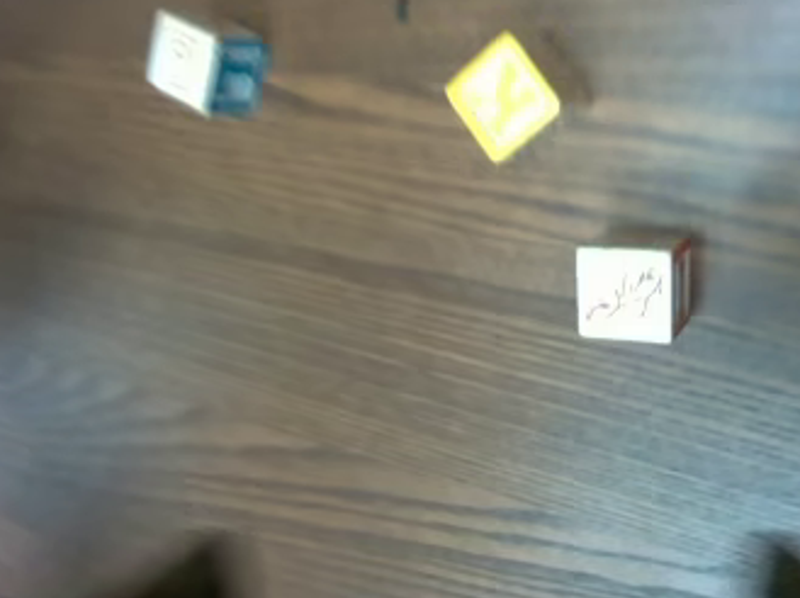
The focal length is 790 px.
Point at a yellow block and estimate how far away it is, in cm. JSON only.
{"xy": [504, 100], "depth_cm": 25.0}
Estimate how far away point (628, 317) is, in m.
0.249
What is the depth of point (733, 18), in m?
0.244
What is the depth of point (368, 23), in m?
0.300
